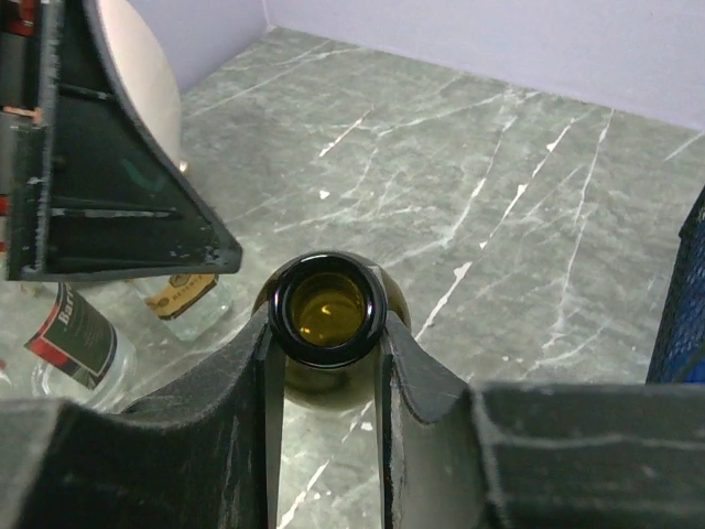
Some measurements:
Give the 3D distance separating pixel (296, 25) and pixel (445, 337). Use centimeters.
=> 60.2 cm
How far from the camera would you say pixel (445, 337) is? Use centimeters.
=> 39.9 cm
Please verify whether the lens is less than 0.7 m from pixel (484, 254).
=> Yes
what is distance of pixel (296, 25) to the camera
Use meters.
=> 0.767 m
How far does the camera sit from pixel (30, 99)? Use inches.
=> 6.5 in
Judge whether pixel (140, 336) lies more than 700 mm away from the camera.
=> No
